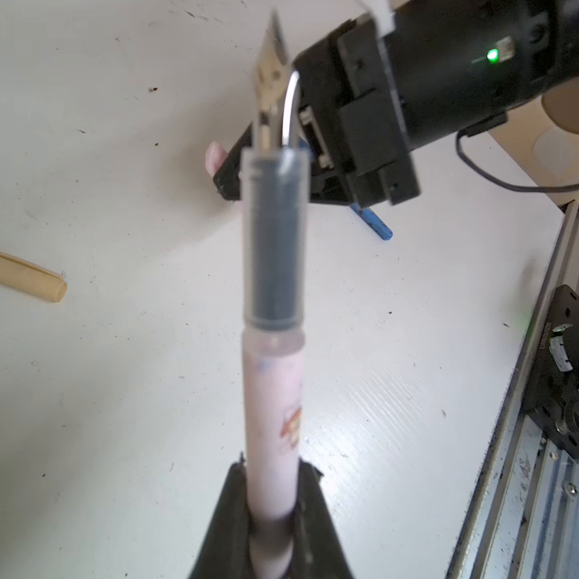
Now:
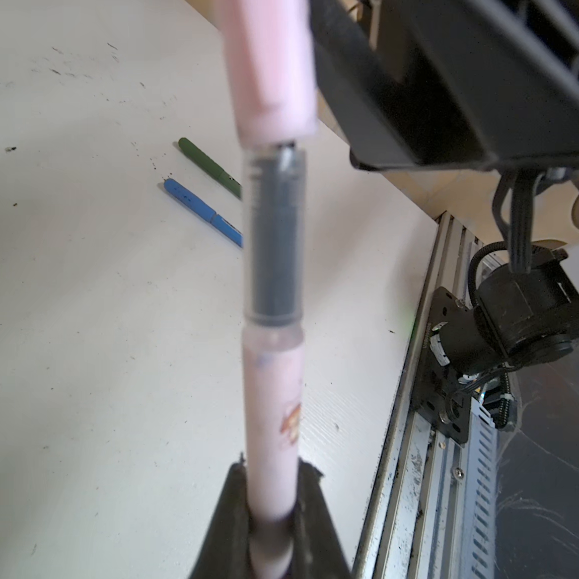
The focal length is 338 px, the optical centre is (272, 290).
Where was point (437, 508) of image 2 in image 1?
[545, 519]
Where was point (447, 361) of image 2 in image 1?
[569, 367]
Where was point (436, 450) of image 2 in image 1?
[546, 460]
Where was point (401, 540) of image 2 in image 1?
[504, 543]
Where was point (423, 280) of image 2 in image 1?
[543, 276]
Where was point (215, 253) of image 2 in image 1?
[332, 215]
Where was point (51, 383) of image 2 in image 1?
[186, 320]
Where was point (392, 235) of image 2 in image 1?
[513, 220]
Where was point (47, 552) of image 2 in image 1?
[182, 472]
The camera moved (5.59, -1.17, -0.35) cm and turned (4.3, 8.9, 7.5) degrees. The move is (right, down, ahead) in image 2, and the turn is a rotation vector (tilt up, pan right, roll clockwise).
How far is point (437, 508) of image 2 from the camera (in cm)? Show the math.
Same point in image 1: (545, 519)
Lens distortion: small, but non-square pixels can throw off triangulation
Depth by eye: about 30.7 cm
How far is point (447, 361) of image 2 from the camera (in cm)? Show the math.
Same point in image 1: (569, 367)
Lens distortion: small
With the camera's turn undone = (569, 367) rotated by (-4.3, -8.9, -7.5) degrees = (498, 351)
Disparity in x = 498 - 447 = 51 px
Pixels from centre = 498 - 272 = 226 px
Depth = (focal length * move right - pixels from centre * move ahead) / disparity = (338 * 5.59 - 226 * (-0.35)) / 51 = (1889.42 - (-79.1)) / 51 = 1968.52 / 51 = 38.6 cm
